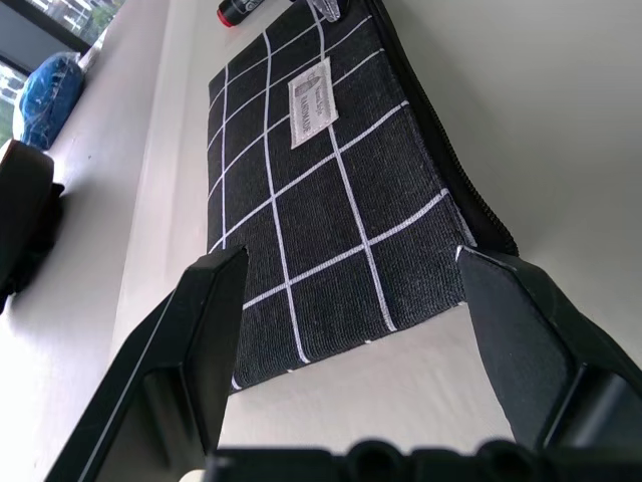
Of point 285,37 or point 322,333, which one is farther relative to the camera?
point 285,37

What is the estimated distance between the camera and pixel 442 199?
12.6cm

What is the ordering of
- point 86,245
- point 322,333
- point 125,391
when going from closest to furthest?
point 125,391
point 322,333
point 86,245

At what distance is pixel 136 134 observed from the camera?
0.379 m

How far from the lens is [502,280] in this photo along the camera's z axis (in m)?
0.082

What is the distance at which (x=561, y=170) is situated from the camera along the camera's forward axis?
12.1 cm

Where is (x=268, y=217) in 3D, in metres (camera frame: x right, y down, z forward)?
(-0.023, -0.012, 0.177)

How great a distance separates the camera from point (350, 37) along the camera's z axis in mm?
190

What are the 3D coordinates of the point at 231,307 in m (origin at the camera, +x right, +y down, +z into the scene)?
(-0.020, 0.014, 0.088)

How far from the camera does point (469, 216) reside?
120 millimetres

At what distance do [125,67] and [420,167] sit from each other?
521mm

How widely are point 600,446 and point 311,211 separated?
11.9cm

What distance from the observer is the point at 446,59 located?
16.6 cm

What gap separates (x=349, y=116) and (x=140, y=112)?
1.012ft

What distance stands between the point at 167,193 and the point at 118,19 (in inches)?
21.90

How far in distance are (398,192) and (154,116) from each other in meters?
0.306

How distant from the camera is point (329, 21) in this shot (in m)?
0.209

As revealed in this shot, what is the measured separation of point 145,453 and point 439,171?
0.112 m

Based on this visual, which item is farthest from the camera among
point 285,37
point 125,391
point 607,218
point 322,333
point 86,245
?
point 86,245

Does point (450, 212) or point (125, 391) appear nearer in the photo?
point (125, 391)

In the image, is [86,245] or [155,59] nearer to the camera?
[86,245]

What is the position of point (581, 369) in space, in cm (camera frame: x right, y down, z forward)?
(4.1, 1.9, 6.1)

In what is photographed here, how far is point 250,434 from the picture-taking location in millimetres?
160
